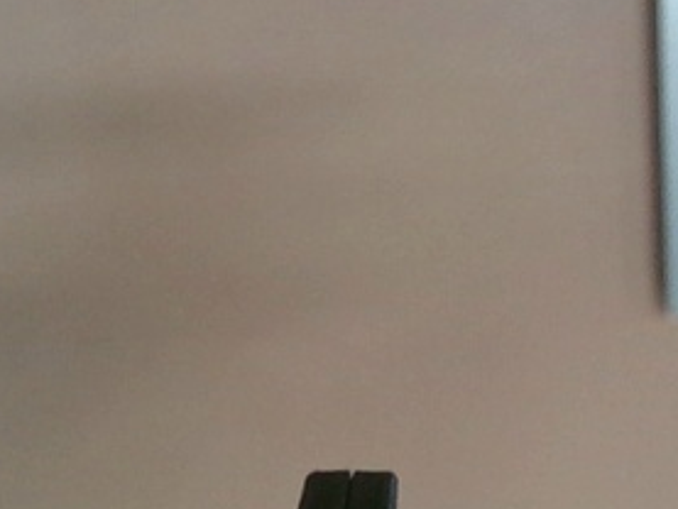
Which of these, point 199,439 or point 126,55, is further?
point 199,439

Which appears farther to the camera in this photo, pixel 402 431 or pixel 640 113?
pixel 402 431

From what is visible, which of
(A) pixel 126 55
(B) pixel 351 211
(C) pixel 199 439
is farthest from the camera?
(C) pixel 199 439

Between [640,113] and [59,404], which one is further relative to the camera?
[59,404]

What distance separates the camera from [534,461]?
21.09 inches

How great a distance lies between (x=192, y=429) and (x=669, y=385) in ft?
0.858

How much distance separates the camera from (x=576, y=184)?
1.583 feet

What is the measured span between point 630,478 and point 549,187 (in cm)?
18.2

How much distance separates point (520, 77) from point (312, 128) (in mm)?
106

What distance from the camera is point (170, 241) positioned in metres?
0.484

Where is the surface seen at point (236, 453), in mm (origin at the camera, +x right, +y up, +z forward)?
(-54, -106, 526)

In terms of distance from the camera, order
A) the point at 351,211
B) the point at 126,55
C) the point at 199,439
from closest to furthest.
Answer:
the point at 126,55, the point at 351,211, the point at 199,439

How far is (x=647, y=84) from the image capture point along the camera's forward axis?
1.527 ft

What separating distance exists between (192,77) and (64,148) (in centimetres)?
7.1

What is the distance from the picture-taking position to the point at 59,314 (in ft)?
1.624

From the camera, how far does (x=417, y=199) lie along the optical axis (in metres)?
0.482

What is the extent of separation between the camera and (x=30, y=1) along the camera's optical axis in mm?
442

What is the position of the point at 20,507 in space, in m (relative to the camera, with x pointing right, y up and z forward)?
(-0.168, -0.133, 0.531)

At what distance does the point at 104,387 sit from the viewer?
509mm

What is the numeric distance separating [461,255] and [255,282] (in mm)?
107

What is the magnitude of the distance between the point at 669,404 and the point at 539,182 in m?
0.154

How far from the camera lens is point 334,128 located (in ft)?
1.535

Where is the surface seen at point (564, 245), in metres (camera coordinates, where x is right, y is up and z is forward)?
(0.119, 0.005, 0.493)
